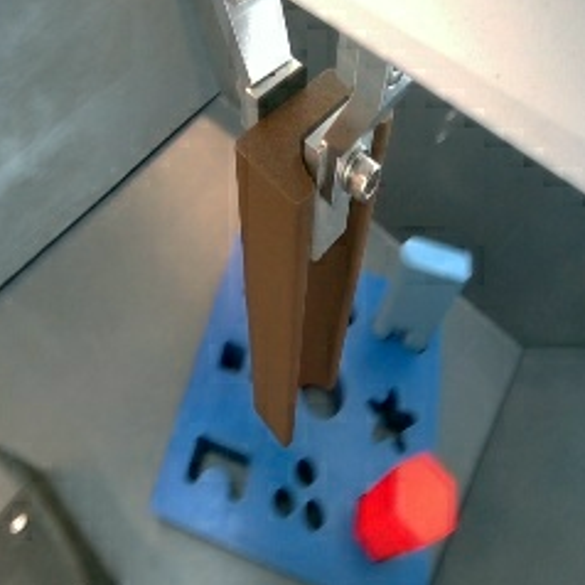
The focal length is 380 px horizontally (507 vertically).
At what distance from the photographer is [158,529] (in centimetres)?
35.3

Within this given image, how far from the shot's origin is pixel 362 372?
1.228 ft

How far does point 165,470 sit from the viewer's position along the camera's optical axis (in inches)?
12.85

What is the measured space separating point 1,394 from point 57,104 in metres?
0.26

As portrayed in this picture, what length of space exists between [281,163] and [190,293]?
0.35m

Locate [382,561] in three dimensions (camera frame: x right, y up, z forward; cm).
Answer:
(7.2, -16.3, 31.3)

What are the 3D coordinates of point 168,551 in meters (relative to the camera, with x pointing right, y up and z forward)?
(-0.114, -0.178, 0.347)

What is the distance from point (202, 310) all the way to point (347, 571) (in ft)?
0.82

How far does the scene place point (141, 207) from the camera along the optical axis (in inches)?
19.31

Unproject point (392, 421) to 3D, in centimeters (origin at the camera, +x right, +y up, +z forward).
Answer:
(9.9, -9.6, 38.5)

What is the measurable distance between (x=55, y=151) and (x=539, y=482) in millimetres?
580

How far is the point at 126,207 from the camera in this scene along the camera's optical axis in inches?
19.24

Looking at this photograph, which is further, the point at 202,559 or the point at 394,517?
the point at 202,559

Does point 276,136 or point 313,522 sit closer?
point 276,136

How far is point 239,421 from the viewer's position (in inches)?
13.68

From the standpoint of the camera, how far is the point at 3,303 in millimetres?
425

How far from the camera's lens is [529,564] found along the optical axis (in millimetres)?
315

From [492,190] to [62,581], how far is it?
492mm

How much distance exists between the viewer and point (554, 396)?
38.9 cm

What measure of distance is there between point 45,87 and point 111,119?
0.251 feet

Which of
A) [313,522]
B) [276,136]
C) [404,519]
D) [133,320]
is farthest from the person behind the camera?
[133,320]

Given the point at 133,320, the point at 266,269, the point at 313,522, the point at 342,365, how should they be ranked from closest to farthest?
the point at 266,269 → the point at 313,522 → the point at 342,365 → the point at 133,320

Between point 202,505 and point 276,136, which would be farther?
point 202,505
